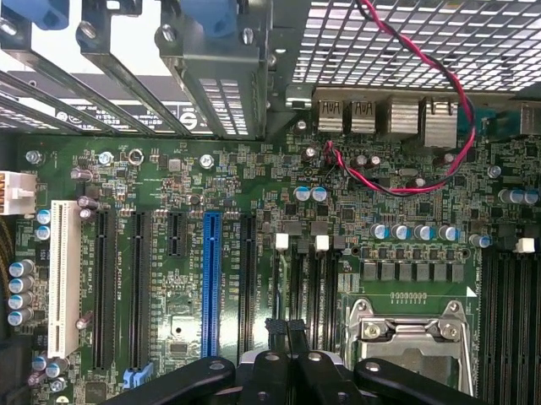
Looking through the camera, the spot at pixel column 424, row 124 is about 17 centimetres away.
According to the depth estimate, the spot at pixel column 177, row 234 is 19 centimetres from the camera.
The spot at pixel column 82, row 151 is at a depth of 19 centimetres.
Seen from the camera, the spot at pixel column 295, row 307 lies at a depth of 20 centimetres.
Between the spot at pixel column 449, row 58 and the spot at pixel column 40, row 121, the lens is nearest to the spot at pixel column 449, row 58.
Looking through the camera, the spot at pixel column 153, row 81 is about 11 centimetres away.
